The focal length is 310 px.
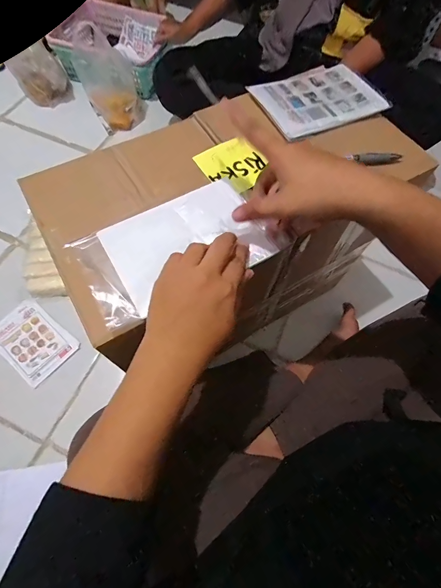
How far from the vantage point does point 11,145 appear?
832 millimetres

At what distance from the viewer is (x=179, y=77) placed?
31.37 inches

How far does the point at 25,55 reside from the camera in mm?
780

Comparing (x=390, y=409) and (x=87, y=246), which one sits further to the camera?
(x=390, y=409)

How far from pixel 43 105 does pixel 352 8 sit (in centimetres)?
84.5

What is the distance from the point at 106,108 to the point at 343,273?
0.748m

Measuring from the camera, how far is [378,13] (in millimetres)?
721

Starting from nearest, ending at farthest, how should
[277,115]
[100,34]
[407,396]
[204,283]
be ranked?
[204,283]
[277,115]
[407,396]
[100,34]

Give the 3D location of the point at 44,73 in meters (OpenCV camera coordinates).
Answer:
(-0.470, -0.587, 0.825)

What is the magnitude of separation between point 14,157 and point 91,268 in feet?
2.482

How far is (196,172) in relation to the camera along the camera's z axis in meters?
0.365

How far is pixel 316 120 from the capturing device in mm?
385

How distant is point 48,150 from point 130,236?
0.728 m

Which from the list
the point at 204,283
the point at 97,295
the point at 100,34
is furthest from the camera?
the point at 100,34

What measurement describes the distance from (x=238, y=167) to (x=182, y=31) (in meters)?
0.769

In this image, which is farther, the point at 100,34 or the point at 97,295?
the point at 100,34

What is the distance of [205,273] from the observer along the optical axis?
25.1cm

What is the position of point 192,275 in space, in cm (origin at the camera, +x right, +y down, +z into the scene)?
(-2.2, -1.5, 25.0)

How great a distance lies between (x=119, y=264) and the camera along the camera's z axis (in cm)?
30.0

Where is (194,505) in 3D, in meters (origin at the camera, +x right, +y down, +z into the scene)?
(-0.029, 0.232, 0.339)

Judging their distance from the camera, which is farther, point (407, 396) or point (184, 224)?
point (407, 396)

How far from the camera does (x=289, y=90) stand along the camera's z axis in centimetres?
42.0

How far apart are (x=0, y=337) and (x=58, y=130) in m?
0.639
